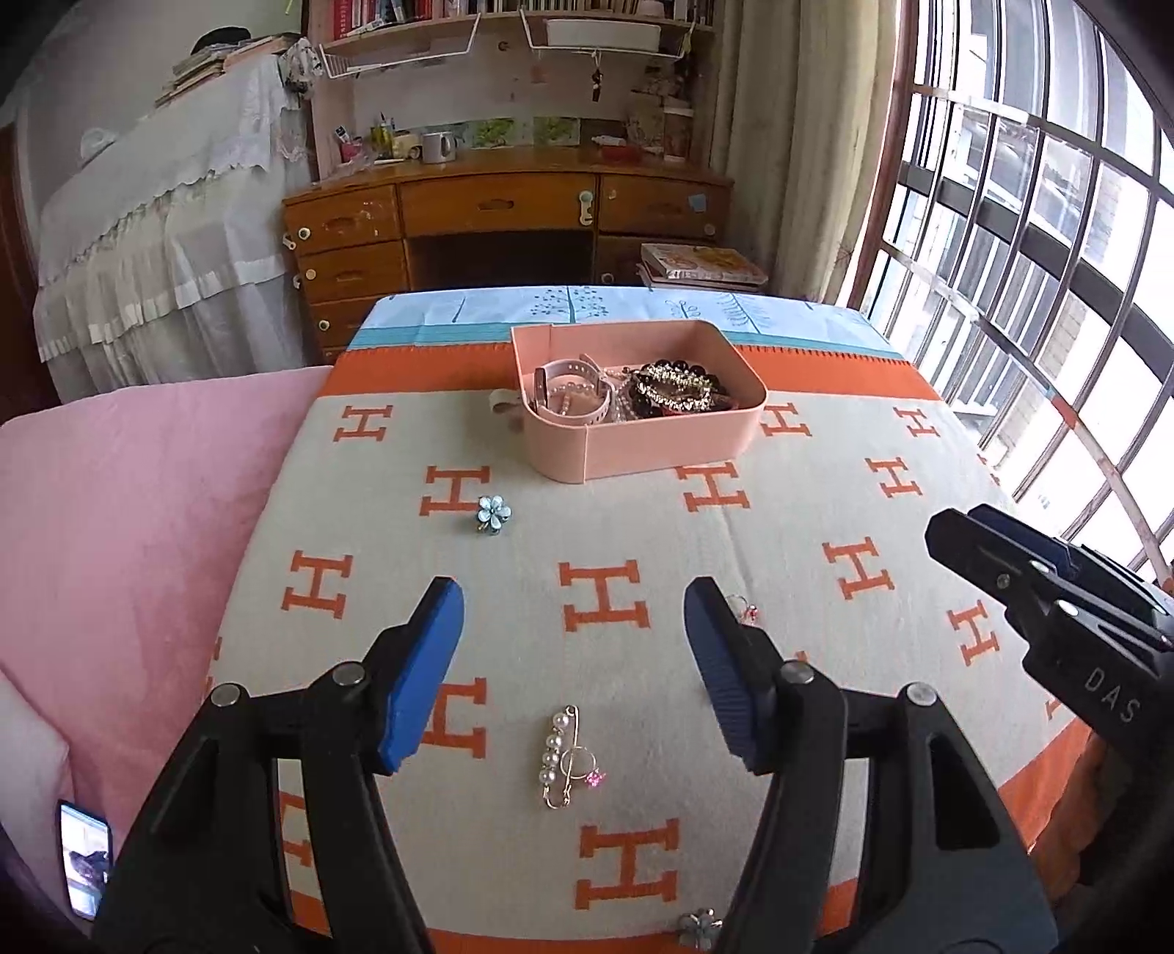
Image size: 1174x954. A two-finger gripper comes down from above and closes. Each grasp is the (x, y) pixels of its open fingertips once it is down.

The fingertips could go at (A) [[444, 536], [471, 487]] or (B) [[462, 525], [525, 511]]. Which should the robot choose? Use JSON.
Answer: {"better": "B", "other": "misses"}

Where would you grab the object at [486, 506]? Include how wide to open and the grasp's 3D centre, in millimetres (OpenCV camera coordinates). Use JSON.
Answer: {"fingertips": [[470, 508], [519, 531]], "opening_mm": 37, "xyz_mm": [-50, 37, 273]}

